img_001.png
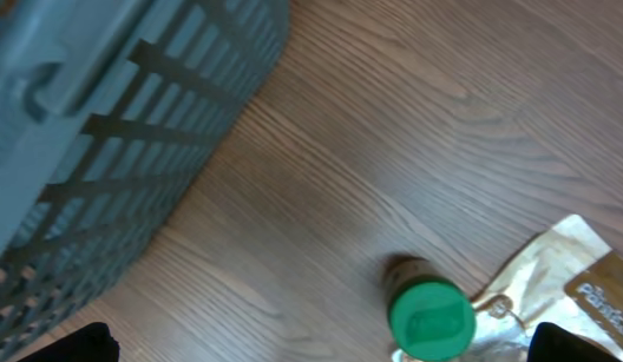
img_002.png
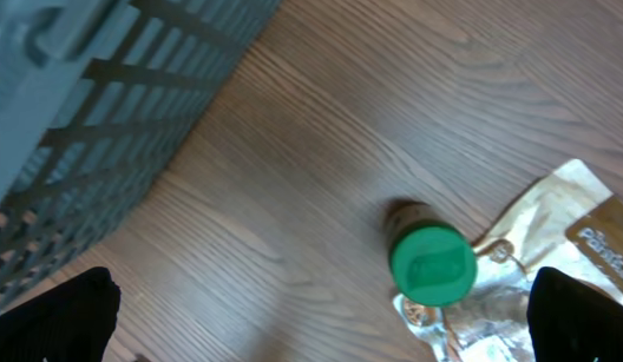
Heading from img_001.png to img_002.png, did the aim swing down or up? down
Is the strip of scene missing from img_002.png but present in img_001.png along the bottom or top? top
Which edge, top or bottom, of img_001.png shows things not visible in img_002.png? top
